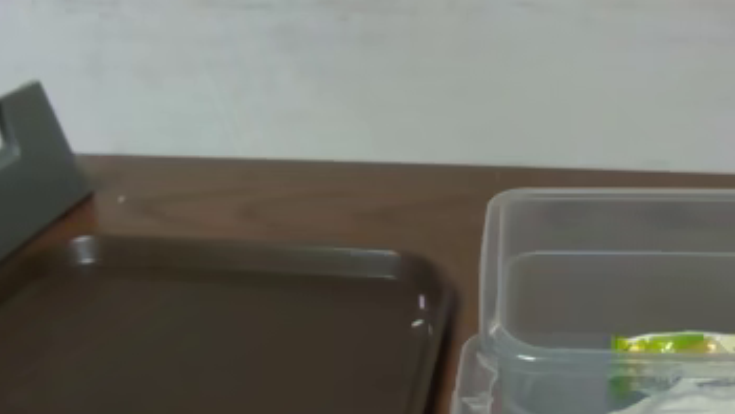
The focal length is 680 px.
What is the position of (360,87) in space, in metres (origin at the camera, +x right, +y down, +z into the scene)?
(-0.004, -0.104, 0.617)

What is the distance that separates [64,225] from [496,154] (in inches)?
14.17

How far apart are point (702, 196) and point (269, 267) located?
0.28 meters

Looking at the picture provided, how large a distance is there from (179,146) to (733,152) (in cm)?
51.0

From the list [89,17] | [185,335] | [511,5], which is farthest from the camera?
[89,17]

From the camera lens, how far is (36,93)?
0.57 meters

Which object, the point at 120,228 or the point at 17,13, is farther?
the point at 17,13

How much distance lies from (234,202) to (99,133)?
0.20 m

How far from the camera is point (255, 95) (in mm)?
645

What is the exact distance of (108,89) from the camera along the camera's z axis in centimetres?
67.8

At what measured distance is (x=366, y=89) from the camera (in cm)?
61.7

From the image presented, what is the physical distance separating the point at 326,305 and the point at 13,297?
0.679 feet

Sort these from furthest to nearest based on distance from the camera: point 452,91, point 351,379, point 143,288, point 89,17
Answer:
point 89,17 → point 452,91 → point 143,288 → point 351,379

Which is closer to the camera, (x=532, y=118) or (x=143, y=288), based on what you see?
(x=143, y=288)

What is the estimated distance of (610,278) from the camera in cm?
34.1

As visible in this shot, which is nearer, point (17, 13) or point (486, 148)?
point (486, 148)

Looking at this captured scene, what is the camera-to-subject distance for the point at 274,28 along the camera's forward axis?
2.017 ft

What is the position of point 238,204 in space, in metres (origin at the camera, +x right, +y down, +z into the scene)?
(-0.103, -0.001, 0.581)

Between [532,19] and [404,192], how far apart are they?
176 mm

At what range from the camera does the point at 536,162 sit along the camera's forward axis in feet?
1.99

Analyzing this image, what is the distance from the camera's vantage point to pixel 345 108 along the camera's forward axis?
0.63 metres

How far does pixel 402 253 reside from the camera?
18.00 inches

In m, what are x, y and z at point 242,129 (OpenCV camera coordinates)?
(-0.113, -0.071, 0.663)
